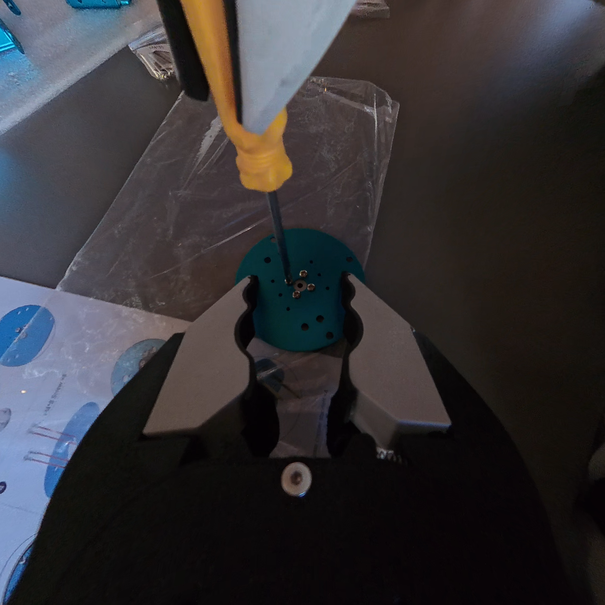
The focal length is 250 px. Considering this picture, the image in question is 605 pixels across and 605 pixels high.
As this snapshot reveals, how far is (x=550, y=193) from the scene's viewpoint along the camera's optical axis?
0.604 ft

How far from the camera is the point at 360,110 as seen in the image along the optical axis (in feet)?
0.673

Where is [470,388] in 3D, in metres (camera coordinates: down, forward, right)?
(0.025, 0.073, 0.048)

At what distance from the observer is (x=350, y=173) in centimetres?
18.7

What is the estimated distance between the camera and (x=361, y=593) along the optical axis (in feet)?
0.122

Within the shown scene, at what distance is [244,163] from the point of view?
7.1 cm

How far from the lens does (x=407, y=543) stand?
1.65 inches

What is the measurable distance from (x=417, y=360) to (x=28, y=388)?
0.651ft

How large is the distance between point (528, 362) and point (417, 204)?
120 millimetres

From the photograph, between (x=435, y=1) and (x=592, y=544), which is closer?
(x=592, y=544)

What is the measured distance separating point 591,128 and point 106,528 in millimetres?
357

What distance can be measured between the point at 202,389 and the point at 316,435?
86 millimetres

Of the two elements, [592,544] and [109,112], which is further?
[109,112]

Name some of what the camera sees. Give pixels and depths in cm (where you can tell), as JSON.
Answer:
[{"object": "teal round disc", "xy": [304, 314], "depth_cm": 14.6}, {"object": "screwdriver", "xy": [262, 157], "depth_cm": 6.8}, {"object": "clear plastic bag", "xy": [196, 213]}]

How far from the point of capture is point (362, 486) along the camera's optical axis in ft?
0.160

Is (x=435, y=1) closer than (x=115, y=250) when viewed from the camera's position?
No

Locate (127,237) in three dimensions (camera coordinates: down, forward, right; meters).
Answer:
(-0.043, 0.168, -0.116)

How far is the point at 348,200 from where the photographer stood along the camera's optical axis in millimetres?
180
